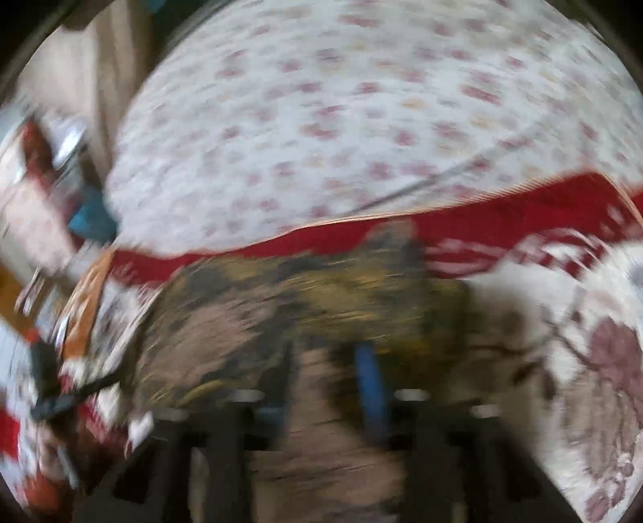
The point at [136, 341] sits 0.306 m from the camera.
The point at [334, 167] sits 0.339 m from the camera.
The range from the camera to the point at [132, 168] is 0.530 m.
